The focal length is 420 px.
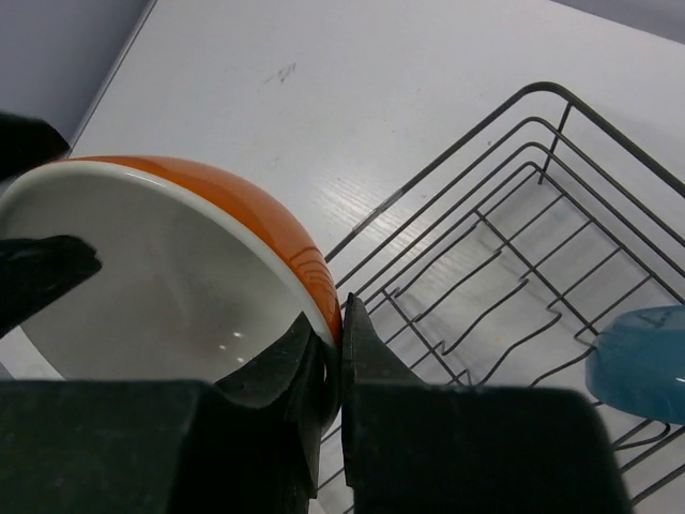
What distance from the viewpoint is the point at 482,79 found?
40.5 centimetres

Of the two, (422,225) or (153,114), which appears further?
(153,114)

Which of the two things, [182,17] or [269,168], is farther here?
[182,17]

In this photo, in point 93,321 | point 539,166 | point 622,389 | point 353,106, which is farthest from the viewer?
point 353,106

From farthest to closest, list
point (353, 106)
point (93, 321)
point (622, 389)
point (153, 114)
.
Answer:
1. point (153, 114)
2. point (353, 106)
3. point (622, 389)
4. point (93, 321)

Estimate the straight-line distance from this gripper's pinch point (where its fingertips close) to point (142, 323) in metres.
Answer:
0.08

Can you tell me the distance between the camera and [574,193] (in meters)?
0.36

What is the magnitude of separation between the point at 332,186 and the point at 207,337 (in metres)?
0.29

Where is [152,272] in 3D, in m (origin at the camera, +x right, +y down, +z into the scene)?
(-0.076, 0.007, 0.160)

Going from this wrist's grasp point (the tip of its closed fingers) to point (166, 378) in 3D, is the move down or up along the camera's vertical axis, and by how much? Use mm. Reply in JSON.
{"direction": "down", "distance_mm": 31}

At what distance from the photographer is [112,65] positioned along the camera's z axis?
586 mm

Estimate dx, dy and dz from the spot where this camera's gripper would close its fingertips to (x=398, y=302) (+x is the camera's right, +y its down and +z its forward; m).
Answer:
(0.051, 0.027, 0.250)

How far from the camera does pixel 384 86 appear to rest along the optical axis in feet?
1.44

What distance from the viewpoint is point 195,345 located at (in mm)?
173

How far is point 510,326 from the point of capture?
363 millimetres

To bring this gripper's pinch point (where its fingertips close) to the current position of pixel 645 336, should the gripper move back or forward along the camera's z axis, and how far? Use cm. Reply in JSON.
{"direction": "forward", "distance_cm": 9.4}

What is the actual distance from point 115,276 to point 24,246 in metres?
0.05

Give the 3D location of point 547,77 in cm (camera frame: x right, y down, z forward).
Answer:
(18.2, -16.4, 38.5)

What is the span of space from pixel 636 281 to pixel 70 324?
1.250 feet

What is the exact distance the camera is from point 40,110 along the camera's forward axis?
0.57 meters

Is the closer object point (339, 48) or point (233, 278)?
point (233, 278)

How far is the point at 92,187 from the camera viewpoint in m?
0.12

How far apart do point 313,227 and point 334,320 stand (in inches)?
13.16

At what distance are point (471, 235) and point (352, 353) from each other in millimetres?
315

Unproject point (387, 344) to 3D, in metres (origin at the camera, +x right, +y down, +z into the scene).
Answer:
(0.035, 0.084, 0.397)

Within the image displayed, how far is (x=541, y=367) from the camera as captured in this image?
351 mm

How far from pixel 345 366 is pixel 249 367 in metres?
0.02
